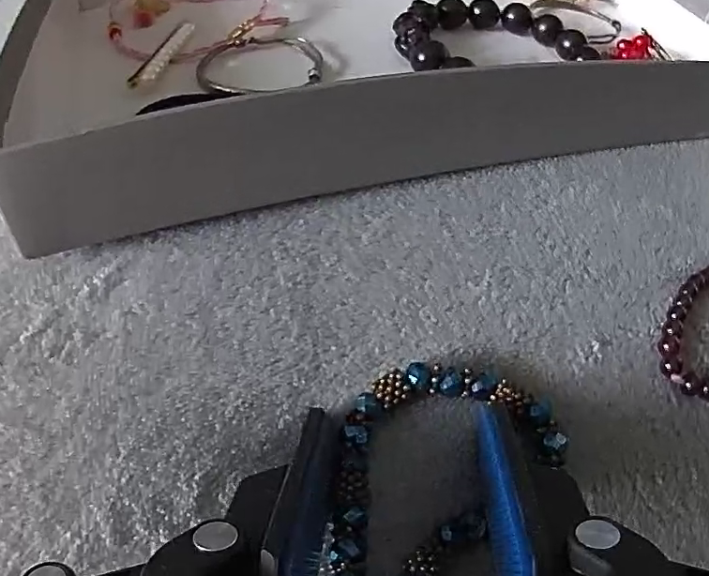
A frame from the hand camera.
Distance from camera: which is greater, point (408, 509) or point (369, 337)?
point (369, 337)
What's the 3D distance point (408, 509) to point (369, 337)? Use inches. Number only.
1.6
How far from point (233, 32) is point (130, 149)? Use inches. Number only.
4.4
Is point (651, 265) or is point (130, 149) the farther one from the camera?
point (651, 265)
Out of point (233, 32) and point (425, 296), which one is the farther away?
point (233, 32)
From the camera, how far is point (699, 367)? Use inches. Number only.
5.0
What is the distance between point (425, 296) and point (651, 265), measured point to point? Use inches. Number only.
2.6
